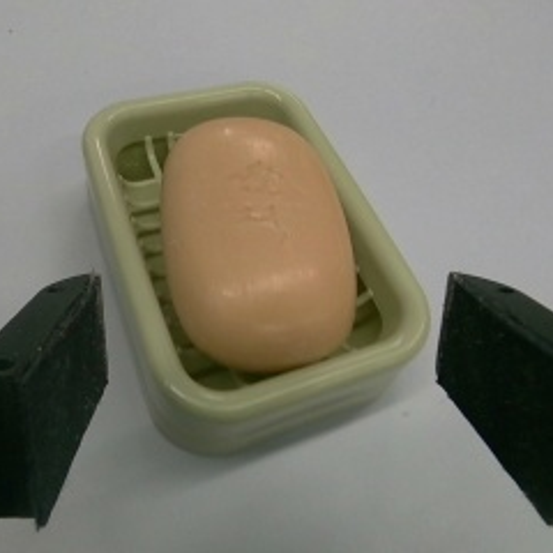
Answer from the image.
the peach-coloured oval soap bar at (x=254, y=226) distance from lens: 14cm.
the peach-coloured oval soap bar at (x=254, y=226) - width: 5cm.
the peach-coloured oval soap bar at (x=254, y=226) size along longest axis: 8cm.
